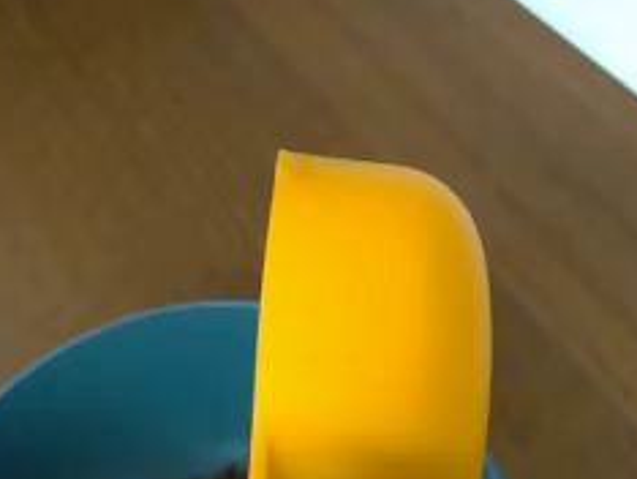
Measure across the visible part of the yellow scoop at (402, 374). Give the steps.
Physical size ≈ 3.0 cm
Edges: (256, 366), (487, 380)
Apparent size = √((487 - 256)² + (380 - 366)²) = 231 px
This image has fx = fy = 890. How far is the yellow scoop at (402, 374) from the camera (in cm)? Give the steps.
Distance from the camera = focal length · physical size / apparent size = 890 · 3.0 / 231 = 11.6 cm
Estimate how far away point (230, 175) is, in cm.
47.1
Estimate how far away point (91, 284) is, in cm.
42.9
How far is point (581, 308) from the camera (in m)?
0.41
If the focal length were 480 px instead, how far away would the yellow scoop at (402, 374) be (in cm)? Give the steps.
Distance from the camera = focal length · physical size / apparent size = 480 · 3.0 / 231 = 6.2 cm
